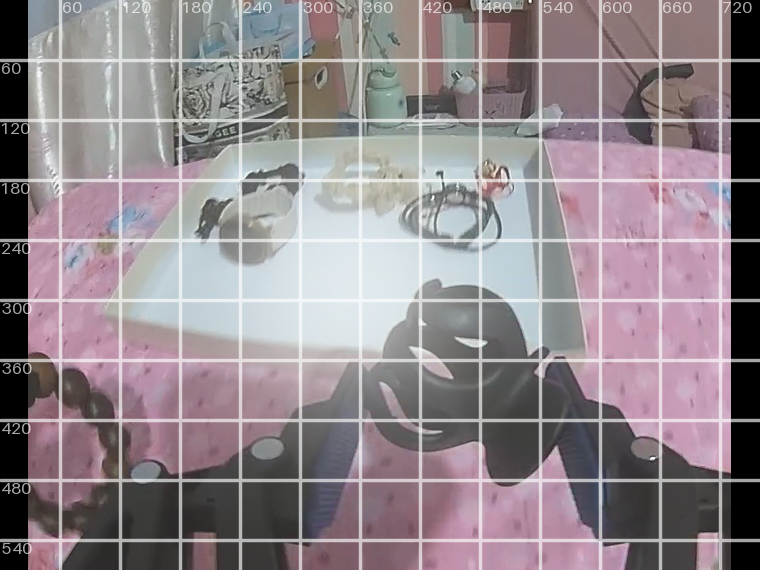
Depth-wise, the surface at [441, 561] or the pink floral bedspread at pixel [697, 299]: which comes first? That would be the surface at [441, 561].
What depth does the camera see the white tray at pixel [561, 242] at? 27.5 cm, roughly.
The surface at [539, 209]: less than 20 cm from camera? nope
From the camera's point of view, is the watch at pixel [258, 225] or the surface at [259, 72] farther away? That's the surface at [259, 72].
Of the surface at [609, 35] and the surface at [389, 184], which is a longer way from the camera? Farther: the surface at [609, 35]
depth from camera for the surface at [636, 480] About 6.1 cm.
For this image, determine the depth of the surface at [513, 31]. Roughly 99.9 cm.
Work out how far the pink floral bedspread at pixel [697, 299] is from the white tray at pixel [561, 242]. I'd say 11.1 cm.
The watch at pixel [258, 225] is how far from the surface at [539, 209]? Close to 22.4 cm.
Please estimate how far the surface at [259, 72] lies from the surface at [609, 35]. 86.0 cm
